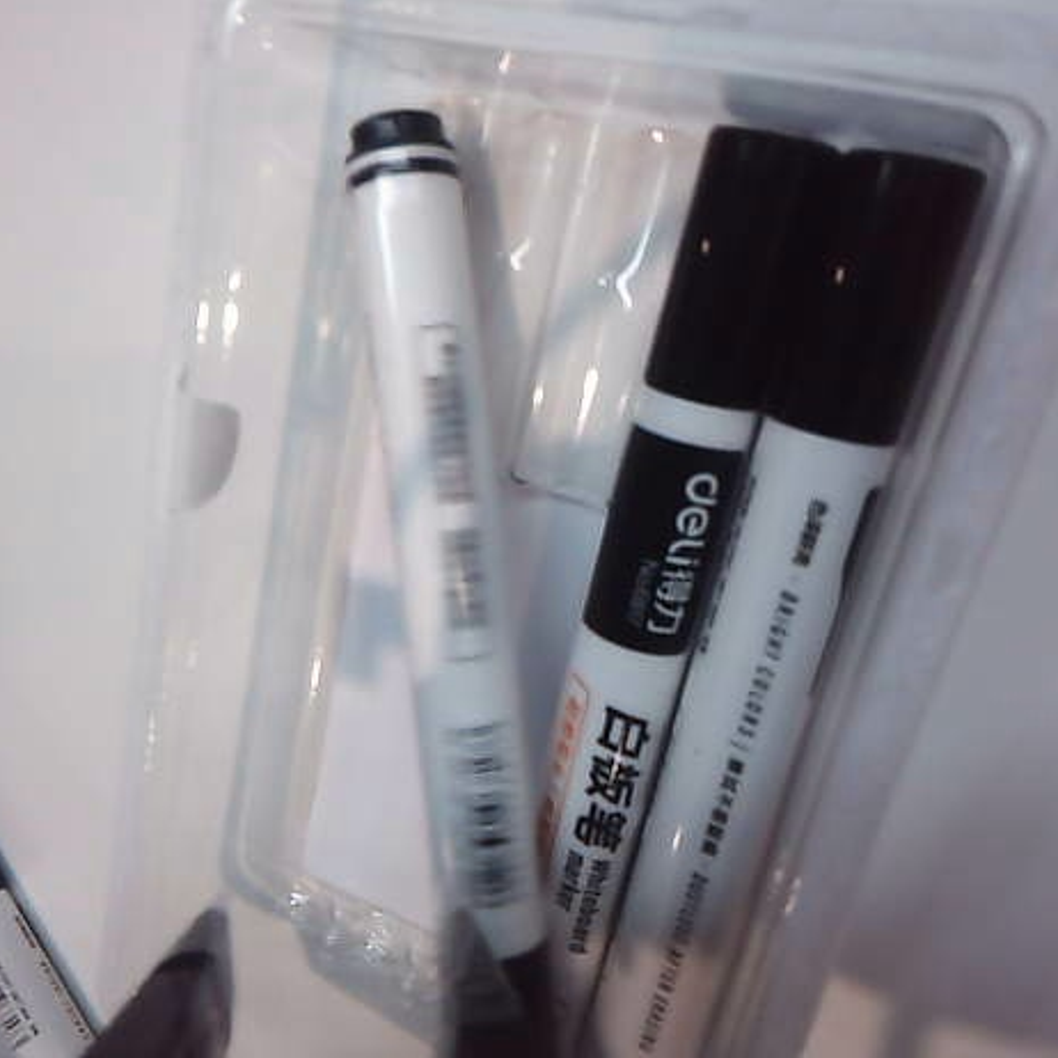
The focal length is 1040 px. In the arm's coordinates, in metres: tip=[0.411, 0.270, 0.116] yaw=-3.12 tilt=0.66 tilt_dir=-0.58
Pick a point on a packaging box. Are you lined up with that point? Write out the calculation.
Packaging box: pixel (262, 259)
Going straight down, the gripper lands at: (571, 732)
Gap right in the image ≈ -0.064 m
Gap up in the image ≈ 0.060 m
Image right, in the arm's axes = (cos(yaw), sin(yaw)) = (cos(-3.12), sin(-3.12)) = (-1.000, -0.022)
Image up, in the arm's axes = (-sin(yaw), cos(yaw)) = (0.022, -1.000)
Move = gap right · image right + gap up · image up = -0.064 · (-1.000, -0.022) + 0.060 · (0.022, -1.000) = (0.065, -0.059) m
Goal = tip + move = (0.411, 0.270) + (0.065, -0.059) = (0.476, 0.211) m
Distance to move = √(0.065² + (-0.059)²) = 0.088 m
Lined up (within 0.02 m)? 0.088 ≥ 0.02, so no
